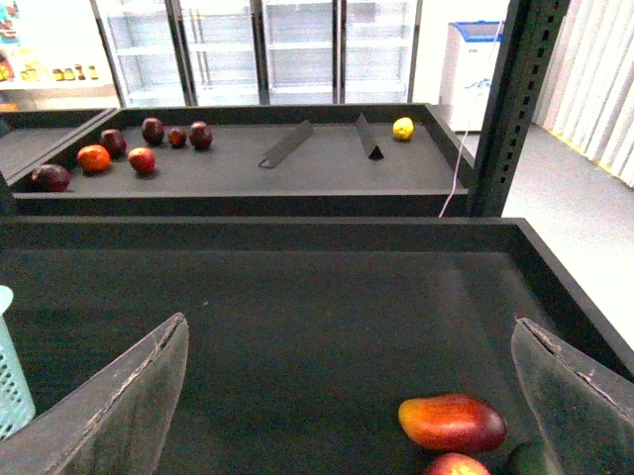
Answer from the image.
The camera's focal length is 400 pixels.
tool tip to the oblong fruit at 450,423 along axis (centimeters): 22
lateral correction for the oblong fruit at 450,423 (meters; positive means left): -0.15
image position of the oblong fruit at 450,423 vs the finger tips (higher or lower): lower
